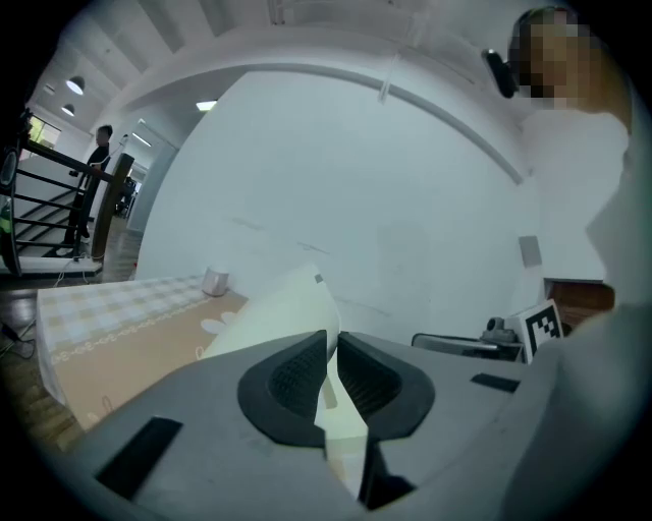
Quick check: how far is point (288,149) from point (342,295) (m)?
0.683
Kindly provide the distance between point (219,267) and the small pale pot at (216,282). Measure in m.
0.161
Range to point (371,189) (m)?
0.600
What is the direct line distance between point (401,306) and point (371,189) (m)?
0.509
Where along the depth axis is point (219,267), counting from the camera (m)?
0.576
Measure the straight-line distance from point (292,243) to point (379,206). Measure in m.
0.384
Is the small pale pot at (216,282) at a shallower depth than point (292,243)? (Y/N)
Y.
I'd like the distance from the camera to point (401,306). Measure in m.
0.593
